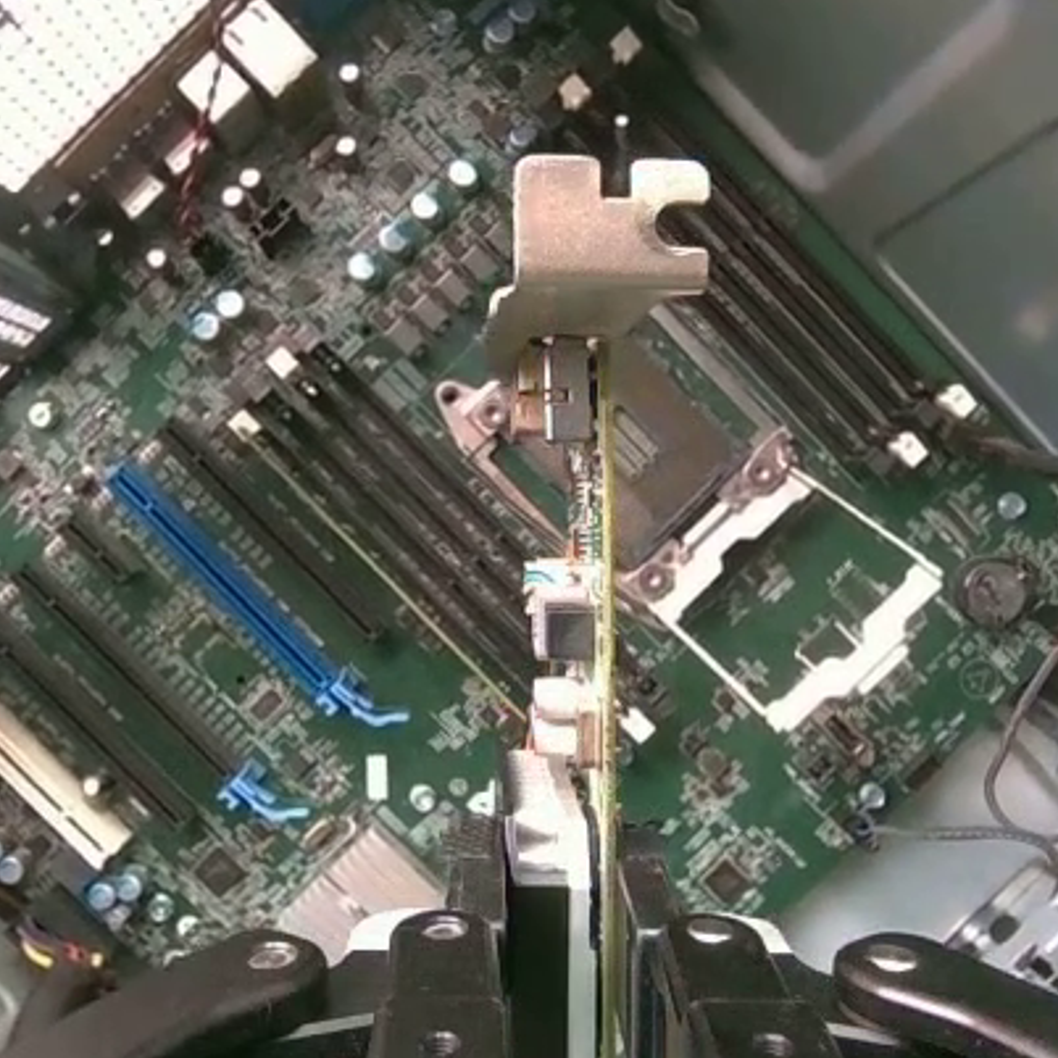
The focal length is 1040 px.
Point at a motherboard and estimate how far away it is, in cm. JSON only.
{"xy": [193, 635], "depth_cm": 31.7}
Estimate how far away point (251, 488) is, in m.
0.314
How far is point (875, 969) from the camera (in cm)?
10.5
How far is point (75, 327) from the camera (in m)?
0.313
